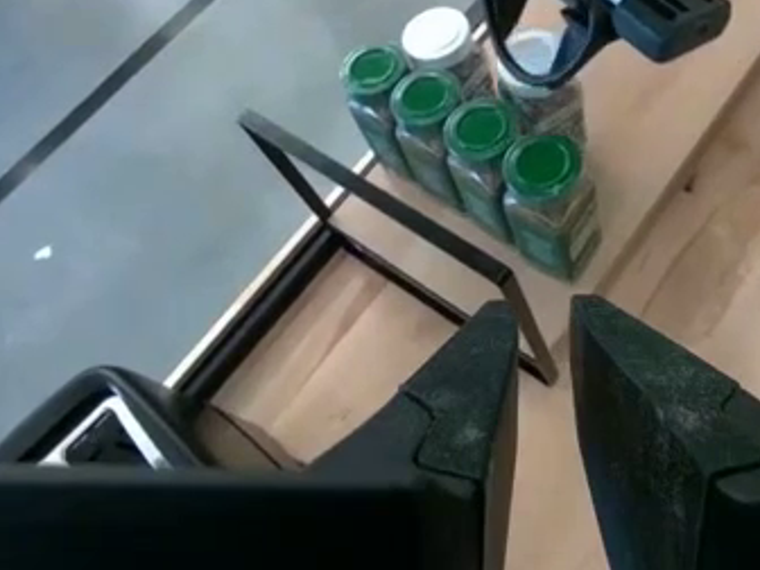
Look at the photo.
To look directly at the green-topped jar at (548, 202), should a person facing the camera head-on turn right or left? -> left
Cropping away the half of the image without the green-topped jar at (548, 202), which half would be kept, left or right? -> right
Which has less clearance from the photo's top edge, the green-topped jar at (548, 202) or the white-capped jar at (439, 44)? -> the white-capped jar
